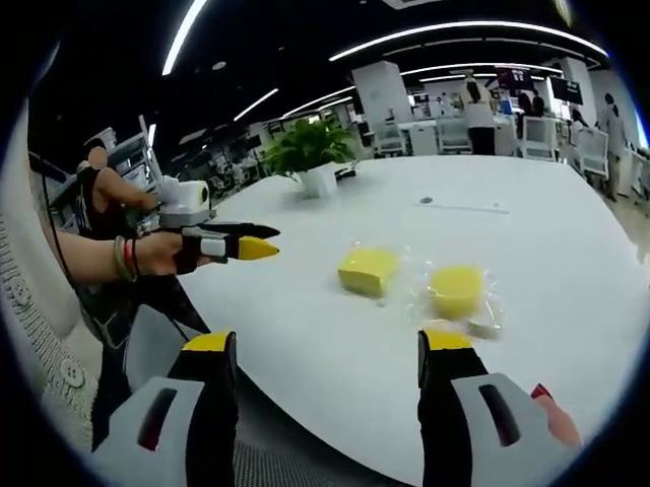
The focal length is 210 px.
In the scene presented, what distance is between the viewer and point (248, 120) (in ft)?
16.101

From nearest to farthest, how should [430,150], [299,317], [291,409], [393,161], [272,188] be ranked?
[291,409] < [299,317] < [393,161] < [272,188] < [430,150]

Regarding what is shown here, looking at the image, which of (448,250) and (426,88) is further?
(426,88)

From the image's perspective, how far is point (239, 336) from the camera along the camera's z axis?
0.348m

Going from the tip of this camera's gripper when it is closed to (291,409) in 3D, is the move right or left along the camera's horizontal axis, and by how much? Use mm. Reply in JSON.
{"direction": "left", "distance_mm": 56}

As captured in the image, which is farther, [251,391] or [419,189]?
[419,189]

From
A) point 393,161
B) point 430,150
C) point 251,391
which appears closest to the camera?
point 251,391

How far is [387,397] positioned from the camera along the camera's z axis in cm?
19.3

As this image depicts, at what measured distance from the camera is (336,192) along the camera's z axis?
874 millimetres

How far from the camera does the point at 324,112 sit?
503.5 centimetres

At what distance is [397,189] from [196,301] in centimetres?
73.1

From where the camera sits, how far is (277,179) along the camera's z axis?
1692mm

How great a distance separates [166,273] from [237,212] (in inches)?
38.36

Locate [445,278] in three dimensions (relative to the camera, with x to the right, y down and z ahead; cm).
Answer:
(17.1, 5.5, 27.3)

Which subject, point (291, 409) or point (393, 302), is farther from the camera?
point (393, 302)

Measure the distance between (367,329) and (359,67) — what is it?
6090 millimetres

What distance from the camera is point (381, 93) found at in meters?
4.382

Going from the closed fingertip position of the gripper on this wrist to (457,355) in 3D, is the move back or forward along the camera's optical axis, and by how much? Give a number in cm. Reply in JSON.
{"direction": "back", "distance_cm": 6.3}

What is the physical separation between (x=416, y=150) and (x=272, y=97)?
4.296 m

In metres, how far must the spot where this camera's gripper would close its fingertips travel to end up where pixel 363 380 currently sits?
0.157

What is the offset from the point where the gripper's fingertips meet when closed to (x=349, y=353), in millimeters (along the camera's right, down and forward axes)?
(21, 101, 137)

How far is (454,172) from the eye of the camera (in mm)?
698

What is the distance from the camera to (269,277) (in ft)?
1.600

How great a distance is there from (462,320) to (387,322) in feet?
0.369

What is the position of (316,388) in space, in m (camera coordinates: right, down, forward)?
(-0.013, 0.193, 0.231)

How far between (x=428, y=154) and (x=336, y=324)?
3154 mm

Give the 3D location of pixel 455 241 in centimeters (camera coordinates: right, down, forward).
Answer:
(26.3, 0.3, 38.2)
